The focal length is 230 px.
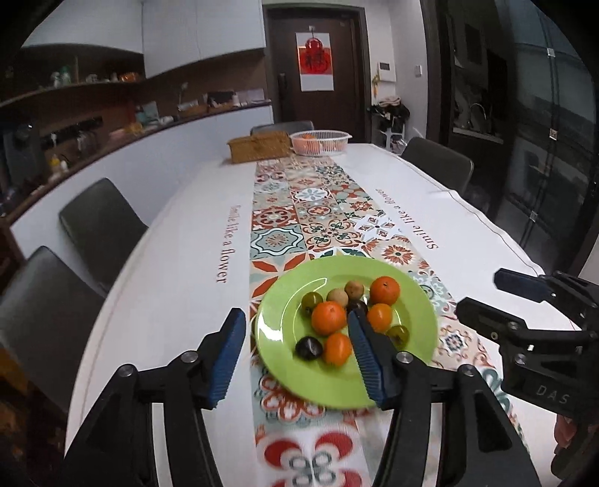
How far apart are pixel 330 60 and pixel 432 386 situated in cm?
258.1

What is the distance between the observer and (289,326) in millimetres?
269

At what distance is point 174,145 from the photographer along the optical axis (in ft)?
5.230

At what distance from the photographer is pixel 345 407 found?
0.577 feet

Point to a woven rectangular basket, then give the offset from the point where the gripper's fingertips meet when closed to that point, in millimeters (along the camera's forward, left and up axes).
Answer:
(260, 148), offset (750, 154, 478)

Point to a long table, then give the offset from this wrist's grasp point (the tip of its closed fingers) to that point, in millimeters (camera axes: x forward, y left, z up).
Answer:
[179, 284], offset (224, 199, -16)

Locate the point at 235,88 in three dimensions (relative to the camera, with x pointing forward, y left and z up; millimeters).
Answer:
(1620, 549, 1485)

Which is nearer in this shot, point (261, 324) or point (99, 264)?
point (261, 324)

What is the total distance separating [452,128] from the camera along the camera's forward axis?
4.657 ft

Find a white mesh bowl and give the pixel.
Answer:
(320, 142)

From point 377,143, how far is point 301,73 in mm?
1047

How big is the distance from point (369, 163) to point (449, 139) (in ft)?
4.655

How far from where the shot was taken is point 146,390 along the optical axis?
0.061 metres

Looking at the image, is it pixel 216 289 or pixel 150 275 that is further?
pixel 150 275

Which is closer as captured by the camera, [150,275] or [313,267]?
[313,267]

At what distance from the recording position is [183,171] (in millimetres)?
1745

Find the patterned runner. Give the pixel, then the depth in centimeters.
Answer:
[318,213], 49.9 centimeters

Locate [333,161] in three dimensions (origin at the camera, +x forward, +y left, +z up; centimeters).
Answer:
(81.4, -13.9, 35.2)

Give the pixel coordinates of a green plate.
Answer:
(277, 330)

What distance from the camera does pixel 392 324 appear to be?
0.259m

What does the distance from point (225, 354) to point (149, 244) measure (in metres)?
0.498

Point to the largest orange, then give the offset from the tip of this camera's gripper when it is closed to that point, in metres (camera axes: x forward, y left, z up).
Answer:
(384, 290), offset (0.137, -0.109, -0.009)

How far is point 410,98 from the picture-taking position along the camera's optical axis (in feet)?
5.119
